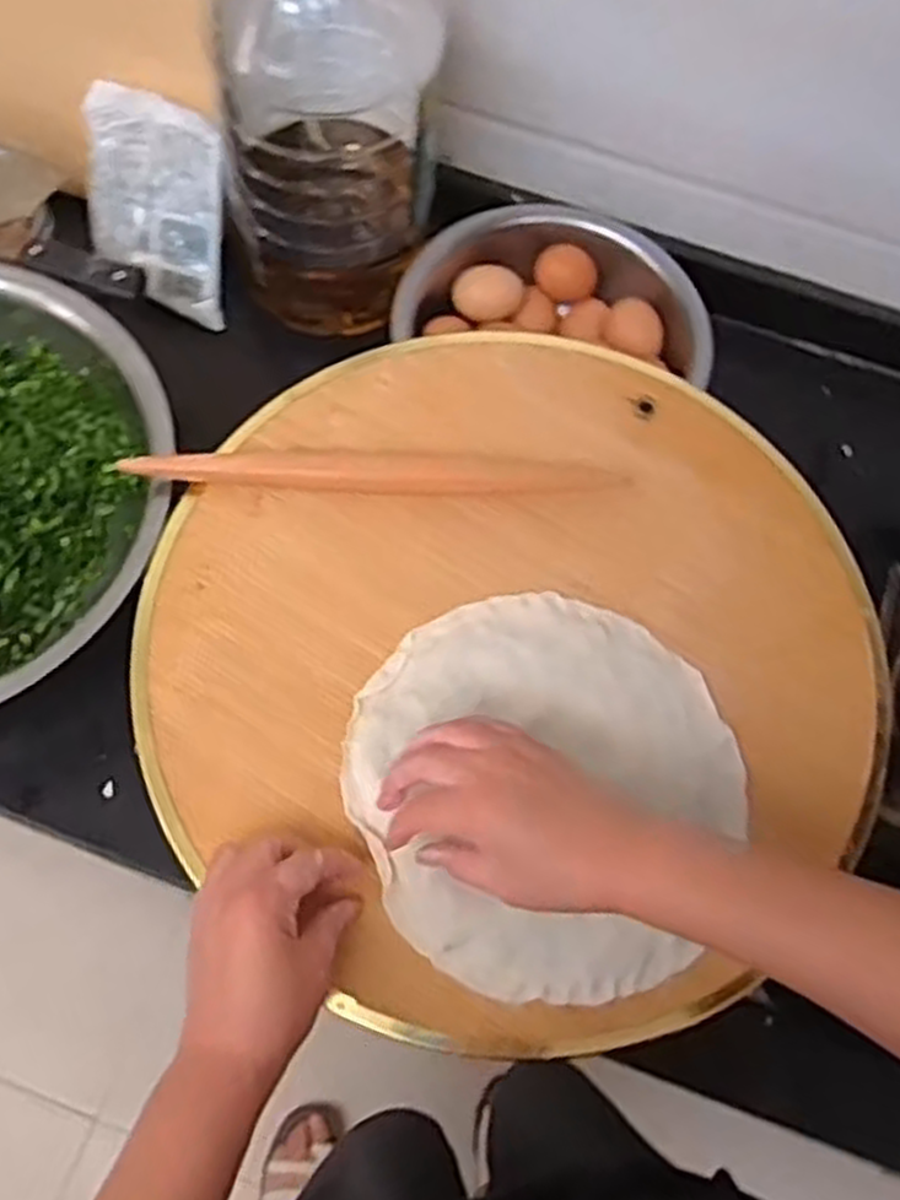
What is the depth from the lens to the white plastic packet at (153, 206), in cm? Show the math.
Edge pixels: (94, 82), (224, 330)
Physical size across the view ~ 21.9 cm
Apparent size = sqrt((224 - 94)**2 + (330 - 82)**2) = 280 px
Focal length ~ 970 px
Distance from the camera = focal length * physical size / apparent size = 970 * 21.9 / 280 = 75.9 cm
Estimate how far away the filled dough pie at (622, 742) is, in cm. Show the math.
Edge pixels: (550, 592), (550, 1006)
Physical size across the view ~ 23.7 cm
Apparent size = 1006 - 592 = 414 px
Distance from the camera = focal length * physical size / apparent size = 970 * 23.7 / 414 = 55.5 cm
